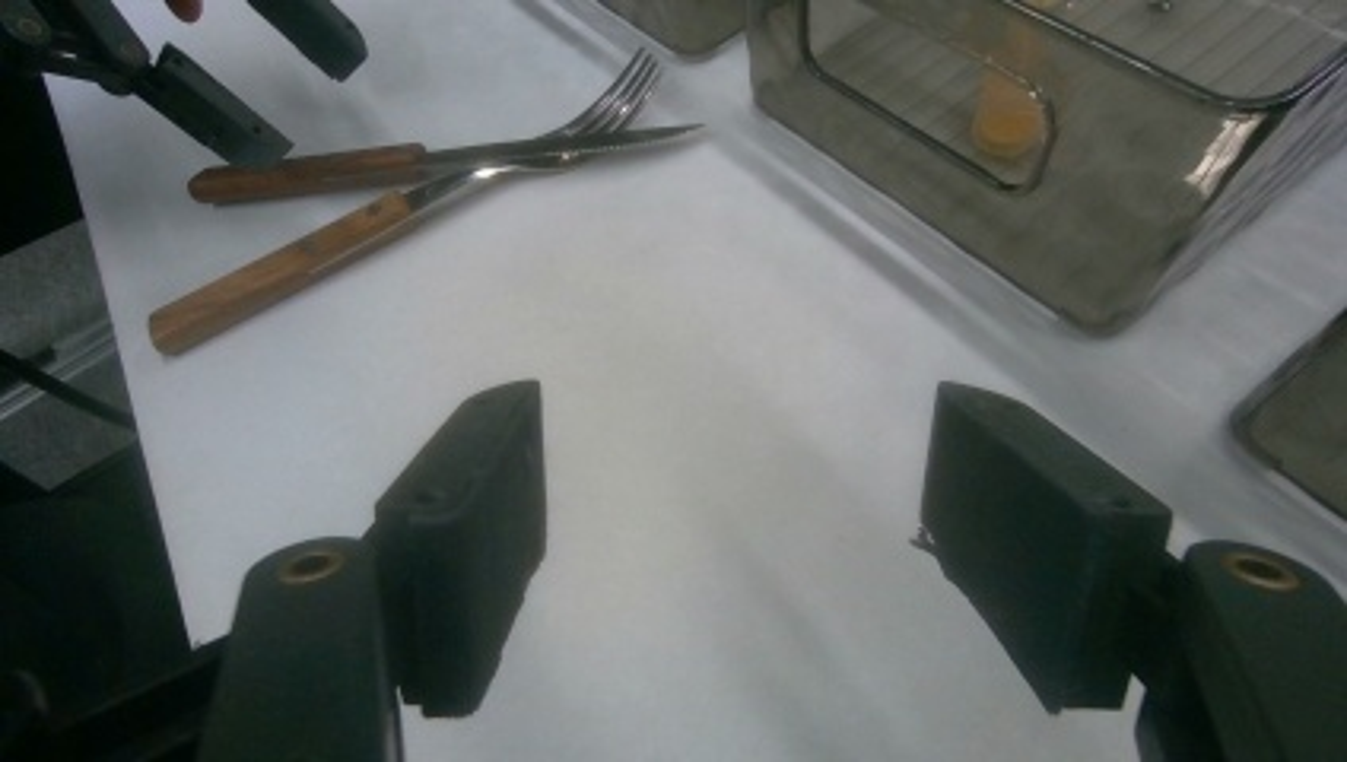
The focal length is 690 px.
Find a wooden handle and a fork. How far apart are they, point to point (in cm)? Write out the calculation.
Wooden handle: at (293, 268), depth ≈ 23.8 cm
Fork: at (189, 322), depth ≈ 23.4 cm
Difference across the image ≈ 3.9 cm
Depth difference = 23.8 − 23.4 = 0.4 cm
Total distance = √(difference across the image² + depth difference²) = √(3.9² + 0.4²) = 3.9 cm
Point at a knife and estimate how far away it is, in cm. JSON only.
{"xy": [389, 166], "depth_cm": 25.9}
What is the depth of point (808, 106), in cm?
22.5
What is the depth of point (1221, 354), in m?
0.179
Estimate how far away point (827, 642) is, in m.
0.160
